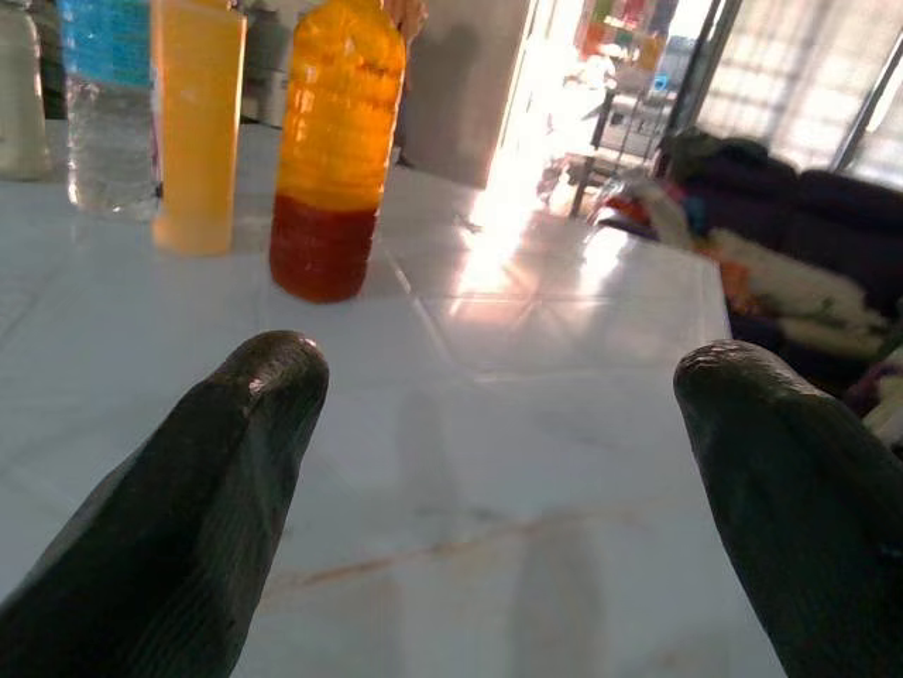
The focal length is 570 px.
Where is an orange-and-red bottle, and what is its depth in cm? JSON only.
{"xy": [336, 149], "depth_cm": 31.8}
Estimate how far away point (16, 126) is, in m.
0.408
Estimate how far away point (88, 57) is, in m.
0.353
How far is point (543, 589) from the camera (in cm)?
19.5
